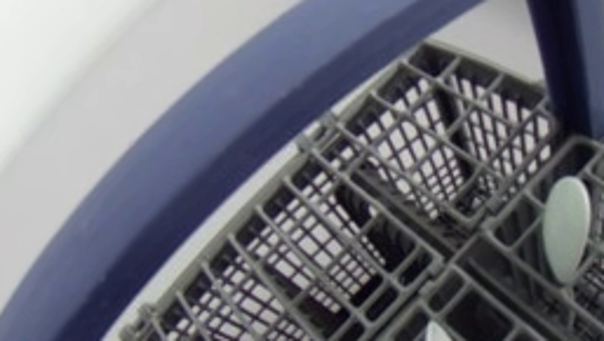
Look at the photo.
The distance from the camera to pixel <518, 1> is 13.9 in.
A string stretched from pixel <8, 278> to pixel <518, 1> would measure 20.0 in.
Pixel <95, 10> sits 21.9 in from the camera.
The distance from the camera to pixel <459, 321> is 5.6 in.
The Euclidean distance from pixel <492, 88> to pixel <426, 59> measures 1.2 in.
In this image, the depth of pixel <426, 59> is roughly 7.7 in.
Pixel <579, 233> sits 5.0 in from the camera.
